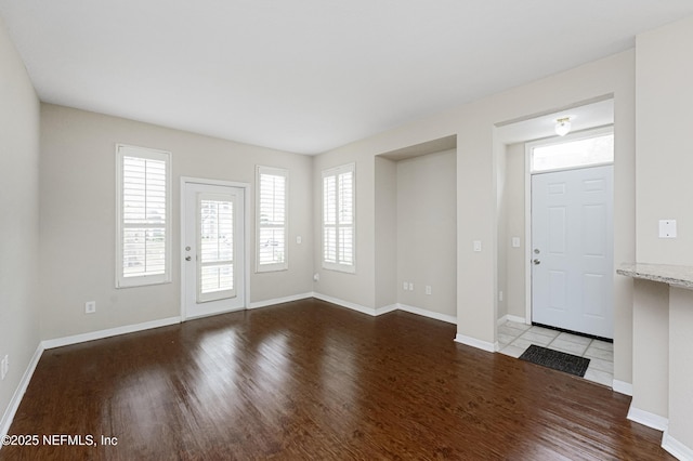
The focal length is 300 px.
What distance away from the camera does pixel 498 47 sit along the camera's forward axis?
2.39m

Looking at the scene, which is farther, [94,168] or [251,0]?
[94,168]

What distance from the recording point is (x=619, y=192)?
2.46 meters

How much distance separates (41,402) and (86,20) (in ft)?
9.41

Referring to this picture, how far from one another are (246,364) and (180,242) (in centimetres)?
223

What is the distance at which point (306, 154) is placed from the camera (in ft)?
18.9

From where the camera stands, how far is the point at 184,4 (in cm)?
192

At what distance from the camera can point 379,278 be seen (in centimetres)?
477

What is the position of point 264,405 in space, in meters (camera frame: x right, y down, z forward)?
(-0.63, 1.35, 2.32)

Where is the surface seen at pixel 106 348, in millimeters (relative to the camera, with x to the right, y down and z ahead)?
(-2709, 1339, 3389)

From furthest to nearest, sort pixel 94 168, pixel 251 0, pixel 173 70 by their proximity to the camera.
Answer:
pixel 94 168, pixel 173 70, pixel 251 0

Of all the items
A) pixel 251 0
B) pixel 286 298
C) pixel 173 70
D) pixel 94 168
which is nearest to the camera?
pixel 251 0

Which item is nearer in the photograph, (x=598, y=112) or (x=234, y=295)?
(x=598, y=112)

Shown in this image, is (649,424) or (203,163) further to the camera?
(203,163)

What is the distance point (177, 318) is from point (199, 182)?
202cm

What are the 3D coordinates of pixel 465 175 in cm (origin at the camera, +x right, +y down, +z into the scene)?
(140, -64, 353)

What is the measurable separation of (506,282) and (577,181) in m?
1.63

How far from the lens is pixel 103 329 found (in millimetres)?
3732

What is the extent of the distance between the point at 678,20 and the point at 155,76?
4.15 meters

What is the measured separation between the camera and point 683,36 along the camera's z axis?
2.07 metres

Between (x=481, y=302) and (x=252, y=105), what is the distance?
347cm

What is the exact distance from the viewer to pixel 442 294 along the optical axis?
4.45m

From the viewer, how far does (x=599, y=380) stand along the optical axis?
8.79 feet
